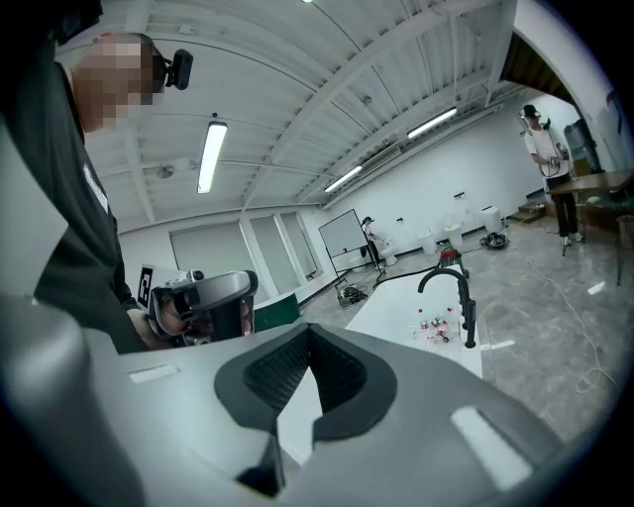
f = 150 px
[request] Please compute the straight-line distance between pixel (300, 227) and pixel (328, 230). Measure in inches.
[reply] 46.1 inches
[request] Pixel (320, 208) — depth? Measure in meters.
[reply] 5.448 meters
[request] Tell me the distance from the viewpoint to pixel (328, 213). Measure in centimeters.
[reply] 547.7 centimeters
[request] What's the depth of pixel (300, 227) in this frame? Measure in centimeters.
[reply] 489.8 centimeters
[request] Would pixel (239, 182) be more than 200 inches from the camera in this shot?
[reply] nope
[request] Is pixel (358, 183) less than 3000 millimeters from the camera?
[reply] nope
